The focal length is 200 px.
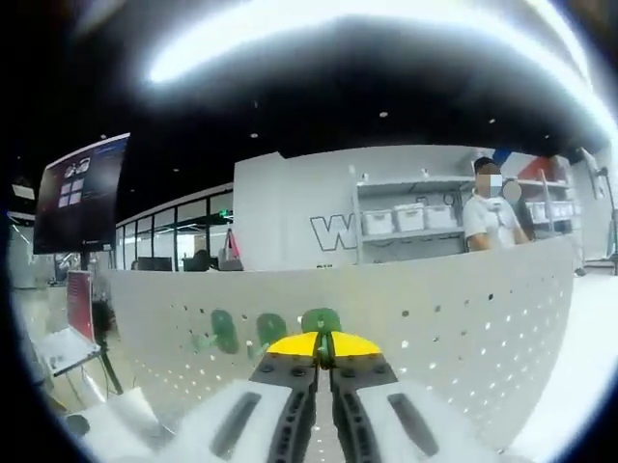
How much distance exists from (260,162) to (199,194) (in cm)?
192.8

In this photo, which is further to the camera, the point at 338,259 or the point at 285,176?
the point at 285,176

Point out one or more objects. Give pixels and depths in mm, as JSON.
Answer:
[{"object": "green hook", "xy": [320, 321], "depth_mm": 123}]

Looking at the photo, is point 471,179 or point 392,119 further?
point 392,119

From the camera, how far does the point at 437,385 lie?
0.394ft

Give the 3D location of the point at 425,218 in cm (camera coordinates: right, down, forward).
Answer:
(107.3, -19.2, 190.6)

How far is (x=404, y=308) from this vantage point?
0.13m

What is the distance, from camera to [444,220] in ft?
6.18

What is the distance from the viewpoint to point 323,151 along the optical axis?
9.487 feet

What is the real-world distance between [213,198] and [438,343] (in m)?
4.29

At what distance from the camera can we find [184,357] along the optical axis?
167mm

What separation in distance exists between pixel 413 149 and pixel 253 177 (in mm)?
2387

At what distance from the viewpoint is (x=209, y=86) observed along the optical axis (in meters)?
1.39

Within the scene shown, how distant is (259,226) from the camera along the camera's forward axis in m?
2.67

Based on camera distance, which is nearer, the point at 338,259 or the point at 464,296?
the point at 464,296

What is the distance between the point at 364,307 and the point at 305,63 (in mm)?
2062

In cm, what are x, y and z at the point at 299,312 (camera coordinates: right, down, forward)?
(-1.6, 5.6, 14.6)

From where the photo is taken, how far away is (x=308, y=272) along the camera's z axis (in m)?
0.15
